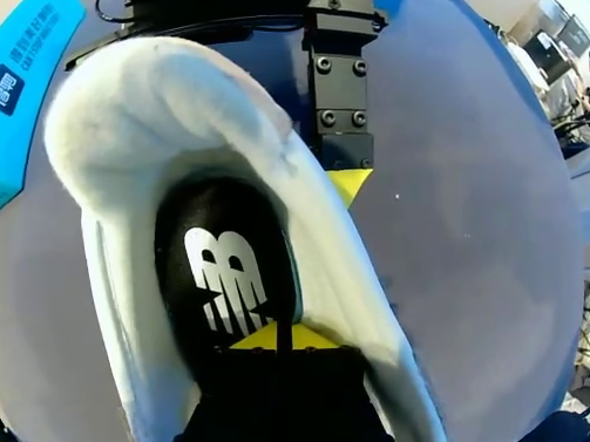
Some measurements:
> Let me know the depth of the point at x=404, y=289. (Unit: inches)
Close to 5 inches.
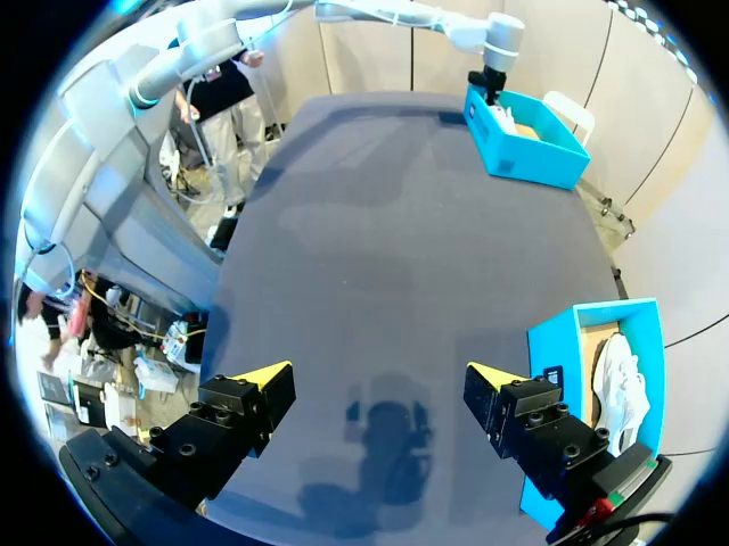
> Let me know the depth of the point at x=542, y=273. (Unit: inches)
Close to 17 inches.
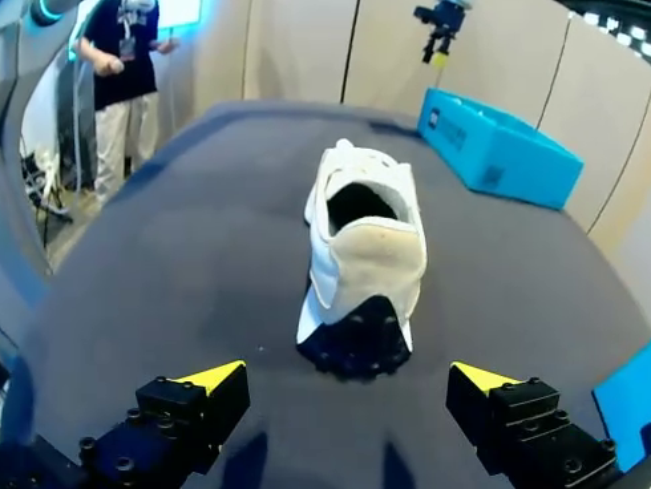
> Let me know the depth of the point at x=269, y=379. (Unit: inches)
Close to 7 inches.
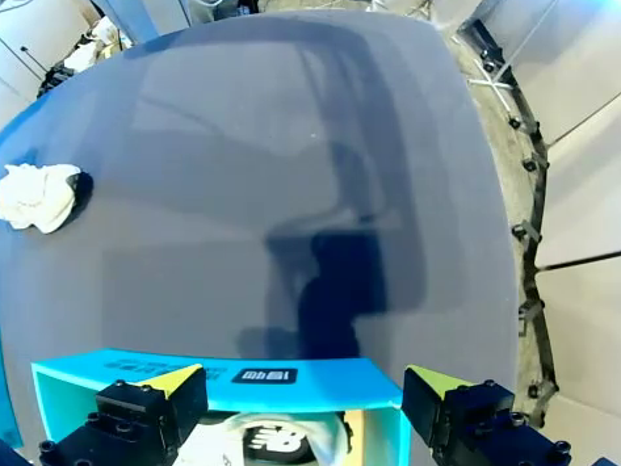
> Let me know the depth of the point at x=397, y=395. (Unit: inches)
Close to 6 inches.
